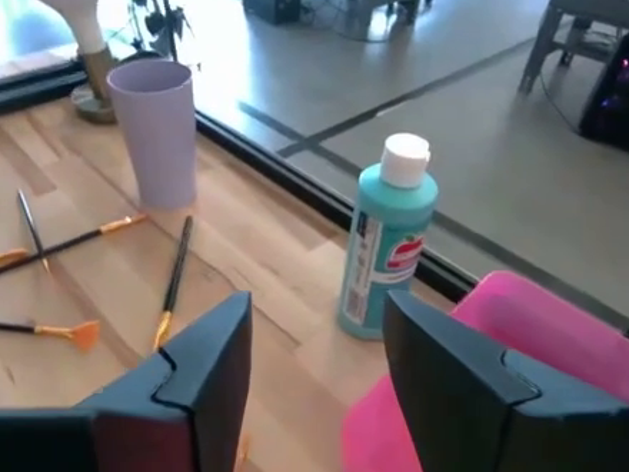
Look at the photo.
How much is the distance from pixel 352,166 to pixel 310,160? (Unit: metres) Format: JSON
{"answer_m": 0.19}
When you look at this picture and think about how far things are from the camera, which would you say is nearer, pixel 482,46 or pixel 582,163? Format: JSON
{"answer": "pixel 582,163"}
which is nearer, pixel 456,313 or pixel 348,128
Format: JSON
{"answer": "pixel 456,313"}
